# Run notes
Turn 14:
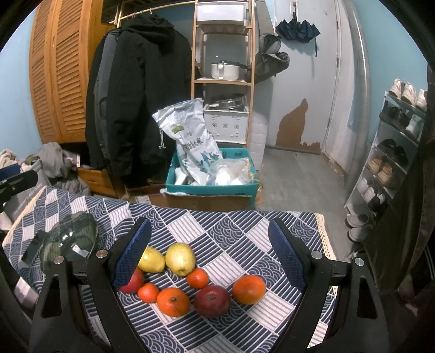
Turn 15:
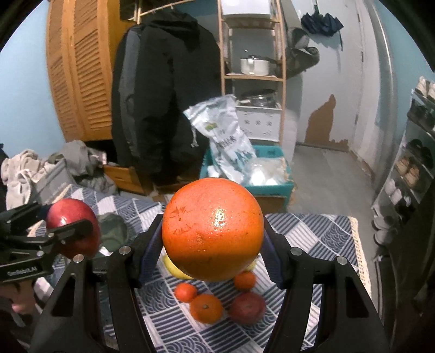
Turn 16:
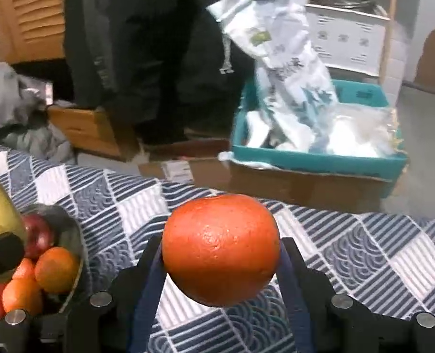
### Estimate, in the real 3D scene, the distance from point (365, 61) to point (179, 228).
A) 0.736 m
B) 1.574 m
A

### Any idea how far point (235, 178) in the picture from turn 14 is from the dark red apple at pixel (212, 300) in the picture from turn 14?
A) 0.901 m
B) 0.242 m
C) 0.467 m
C

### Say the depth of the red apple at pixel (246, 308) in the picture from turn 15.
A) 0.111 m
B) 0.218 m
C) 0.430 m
B

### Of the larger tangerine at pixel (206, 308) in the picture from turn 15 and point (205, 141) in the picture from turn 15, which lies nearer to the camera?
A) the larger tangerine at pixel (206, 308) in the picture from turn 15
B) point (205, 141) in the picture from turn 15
A

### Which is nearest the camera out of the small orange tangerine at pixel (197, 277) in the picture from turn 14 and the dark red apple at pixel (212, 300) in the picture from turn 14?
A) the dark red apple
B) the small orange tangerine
A

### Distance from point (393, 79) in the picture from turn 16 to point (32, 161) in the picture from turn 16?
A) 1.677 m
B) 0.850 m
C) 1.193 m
C

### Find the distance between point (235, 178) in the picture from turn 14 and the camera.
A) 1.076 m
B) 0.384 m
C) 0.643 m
C

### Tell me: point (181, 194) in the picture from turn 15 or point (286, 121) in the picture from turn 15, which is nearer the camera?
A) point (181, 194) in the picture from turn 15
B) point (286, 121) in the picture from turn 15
A

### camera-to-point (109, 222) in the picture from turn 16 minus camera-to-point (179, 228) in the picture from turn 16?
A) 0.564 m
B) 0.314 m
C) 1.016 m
B

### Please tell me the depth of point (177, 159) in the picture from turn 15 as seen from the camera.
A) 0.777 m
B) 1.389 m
A

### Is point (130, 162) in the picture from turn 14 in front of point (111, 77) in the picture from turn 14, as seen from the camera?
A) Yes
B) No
B

